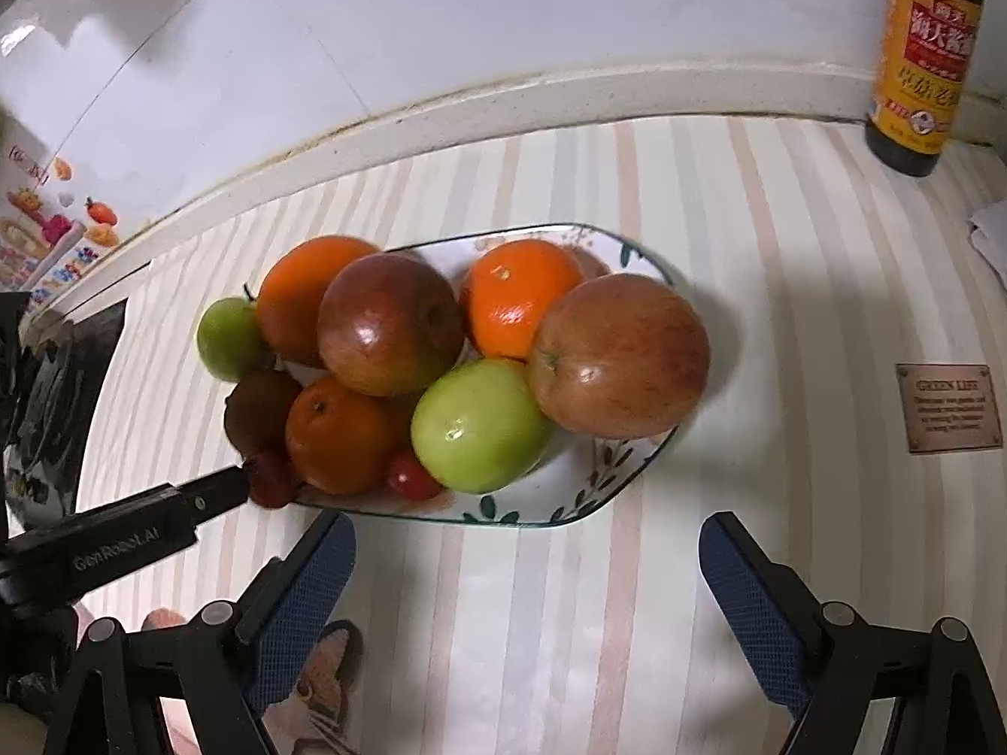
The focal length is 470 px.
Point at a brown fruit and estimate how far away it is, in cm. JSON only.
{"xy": [618, 357], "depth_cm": 14.6}
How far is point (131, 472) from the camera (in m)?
0.33
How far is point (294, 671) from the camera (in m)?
0.07
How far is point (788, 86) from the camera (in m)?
0.24
